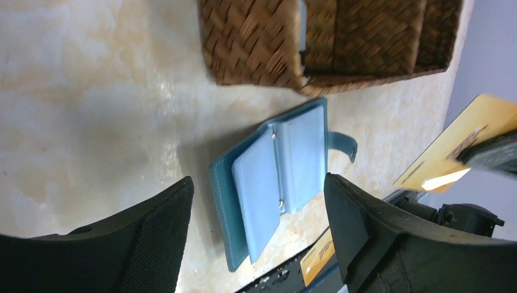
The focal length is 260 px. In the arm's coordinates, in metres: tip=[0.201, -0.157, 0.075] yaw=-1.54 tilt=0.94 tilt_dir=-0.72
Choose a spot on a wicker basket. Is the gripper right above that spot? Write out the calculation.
Wicker basket: pixel (379, 42)
Spot straight below the gripper: (223, 165)
Error right in the image ≈ 0.151 m
Error up in the image ≈ 0.090 m
Image right, in the arm's axes = (cos(yaw), sin(yaw)) = (cos(-1.54), sin(-1.54)) = (0.031, -1.000)
Image up, in the arm's axes = (-sin(yaw), cos(yaw)) = (1.000, 0.031)
Move = error right × image right + error up × image up = 0.151 × (0.031, -1.000) + 0.090 × (1.000, 0.031) = (0.095, -0.148) m
Target = tip + move = (0.201, -0.157) + (0.095, -0.148) = (0.296, -0.305) m
Distance to move = √(0.095² + (-0.148)²) = 0.176 m
Lined up (within 0.02 m)? 0.176 ≥ 0.02, so no
